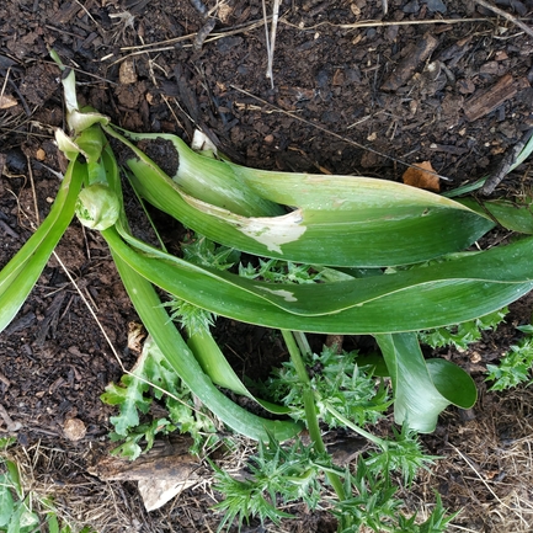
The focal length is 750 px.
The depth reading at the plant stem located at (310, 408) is 508 millimeters.
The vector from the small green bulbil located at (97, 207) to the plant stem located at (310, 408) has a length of 198 millimeters.
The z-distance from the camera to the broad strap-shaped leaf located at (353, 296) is 442 millimeters.
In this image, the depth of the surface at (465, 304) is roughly 450 millimeters.
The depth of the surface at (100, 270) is 544 millimeters.
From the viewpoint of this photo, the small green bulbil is 446 millimeters away.
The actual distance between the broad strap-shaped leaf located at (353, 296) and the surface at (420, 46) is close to 171 millimeters.
